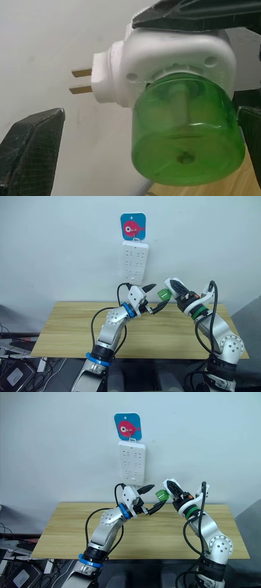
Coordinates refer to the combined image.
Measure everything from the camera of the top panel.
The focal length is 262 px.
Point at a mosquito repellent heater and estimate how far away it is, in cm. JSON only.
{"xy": [175, 62], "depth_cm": 10.1}
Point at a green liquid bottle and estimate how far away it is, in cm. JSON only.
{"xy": [187, 131], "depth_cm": 8.6}
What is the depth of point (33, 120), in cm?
8.0
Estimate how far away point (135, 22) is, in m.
0.100
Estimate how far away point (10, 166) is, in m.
0.062
